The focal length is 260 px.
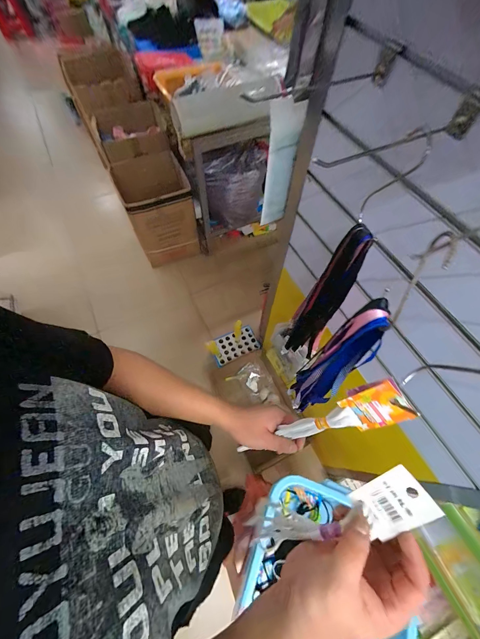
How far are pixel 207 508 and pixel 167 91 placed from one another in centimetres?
174.9

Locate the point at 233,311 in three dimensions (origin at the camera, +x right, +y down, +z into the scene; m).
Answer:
(-0.042, -0.055, 1.714)

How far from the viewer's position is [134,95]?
4.920 feet

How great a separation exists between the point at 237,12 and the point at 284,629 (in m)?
2.190

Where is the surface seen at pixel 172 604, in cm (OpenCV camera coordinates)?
(-6.1, 25.7, 23.4)

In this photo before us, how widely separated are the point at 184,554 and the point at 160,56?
1.971 m

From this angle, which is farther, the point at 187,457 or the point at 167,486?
the point at 187,457

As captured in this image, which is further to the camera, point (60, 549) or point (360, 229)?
point (360, 229)

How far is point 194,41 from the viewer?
1318mm

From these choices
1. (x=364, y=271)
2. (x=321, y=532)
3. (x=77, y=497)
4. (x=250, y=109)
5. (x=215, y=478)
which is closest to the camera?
(x=77, y=497)

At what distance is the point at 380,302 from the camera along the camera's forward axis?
0.290 meters

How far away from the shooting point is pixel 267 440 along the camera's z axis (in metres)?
0.389

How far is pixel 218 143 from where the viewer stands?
1.276m

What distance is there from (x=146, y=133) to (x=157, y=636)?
6.011 ft

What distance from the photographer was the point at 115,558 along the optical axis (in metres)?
0.202

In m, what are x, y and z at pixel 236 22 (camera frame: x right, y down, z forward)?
(-0.020, -1.583, 1.385)

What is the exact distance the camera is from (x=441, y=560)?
2.311 ft

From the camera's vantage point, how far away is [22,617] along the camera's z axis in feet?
0.461

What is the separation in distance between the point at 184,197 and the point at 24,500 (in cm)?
149.0

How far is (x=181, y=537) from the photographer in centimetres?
29.7

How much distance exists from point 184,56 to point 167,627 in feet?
6.561

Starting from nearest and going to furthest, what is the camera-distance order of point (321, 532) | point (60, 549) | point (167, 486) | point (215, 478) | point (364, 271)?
1. point (60, 549)
2. point (321, 532)
3. point (167, 486)
4. point (215, 478)
5. point (364, 271)

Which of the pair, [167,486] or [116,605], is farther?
[167,486]
